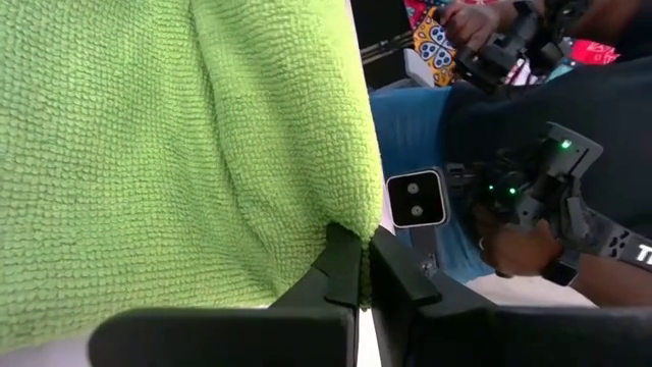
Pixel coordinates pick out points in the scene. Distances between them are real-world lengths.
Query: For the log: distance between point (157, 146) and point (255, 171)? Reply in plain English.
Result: They're about 3.6 cm apart.
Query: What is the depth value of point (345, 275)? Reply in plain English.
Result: I'd say 6.9 cm.
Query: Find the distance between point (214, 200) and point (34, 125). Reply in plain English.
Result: That's roughly 5.3 cm.
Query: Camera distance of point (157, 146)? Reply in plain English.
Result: Maybe 11.4 cm.
